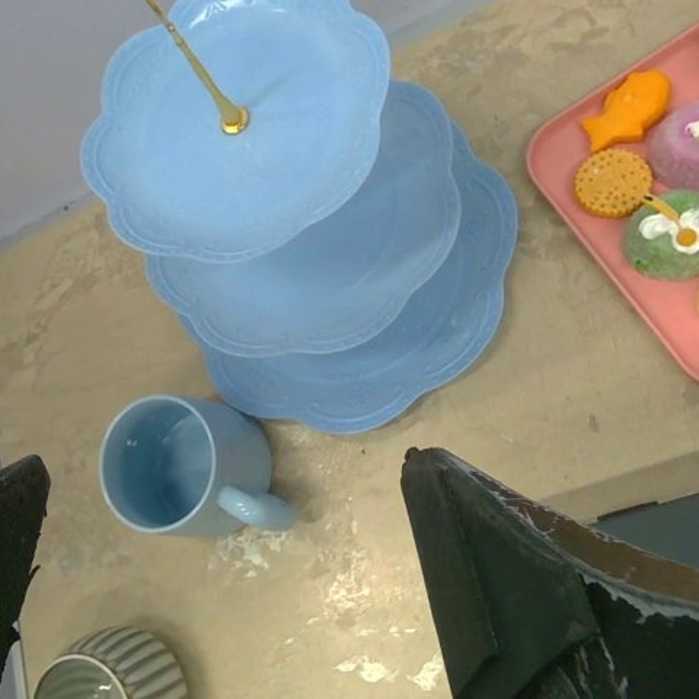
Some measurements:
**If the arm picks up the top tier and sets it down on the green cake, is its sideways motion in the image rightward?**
Yes

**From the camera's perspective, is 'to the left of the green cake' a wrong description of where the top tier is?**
No

